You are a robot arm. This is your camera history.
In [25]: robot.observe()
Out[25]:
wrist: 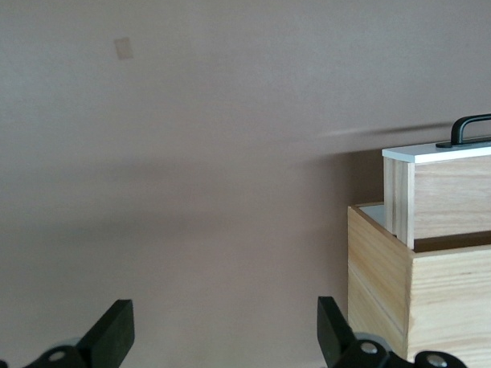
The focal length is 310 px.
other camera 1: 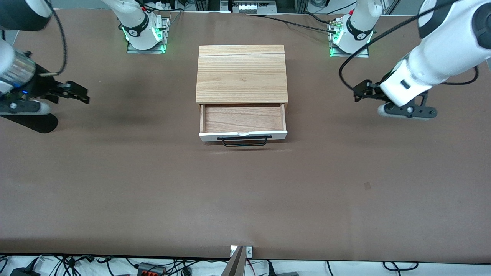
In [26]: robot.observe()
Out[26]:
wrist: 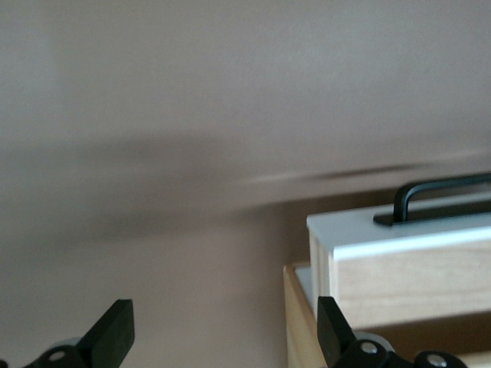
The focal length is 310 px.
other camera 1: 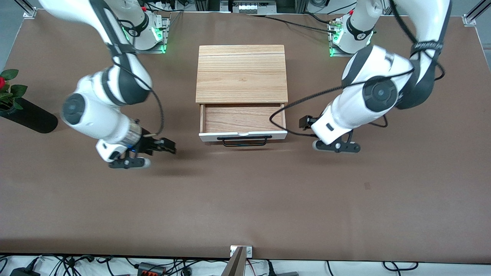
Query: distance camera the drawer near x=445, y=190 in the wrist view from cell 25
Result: 433 millimetres
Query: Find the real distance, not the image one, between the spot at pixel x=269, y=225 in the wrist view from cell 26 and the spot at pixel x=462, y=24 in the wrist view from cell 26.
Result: 359 millimetres
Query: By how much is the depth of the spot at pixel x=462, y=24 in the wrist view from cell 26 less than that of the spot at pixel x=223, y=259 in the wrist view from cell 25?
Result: 176 millimetres
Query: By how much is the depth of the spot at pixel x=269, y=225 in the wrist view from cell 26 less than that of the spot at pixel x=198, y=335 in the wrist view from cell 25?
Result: 168 millimetres
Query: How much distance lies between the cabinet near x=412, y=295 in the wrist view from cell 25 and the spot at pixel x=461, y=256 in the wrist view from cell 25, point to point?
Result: 73 millimetres
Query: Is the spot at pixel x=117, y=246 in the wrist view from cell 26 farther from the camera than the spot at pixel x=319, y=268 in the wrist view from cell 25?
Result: nope
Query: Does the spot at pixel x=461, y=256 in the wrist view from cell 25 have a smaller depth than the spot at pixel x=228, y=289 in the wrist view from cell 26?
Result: yep
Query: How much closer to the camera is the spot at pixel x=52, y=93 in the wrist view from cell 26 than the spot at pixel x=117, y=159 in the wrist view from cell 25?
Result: 144 millimetres
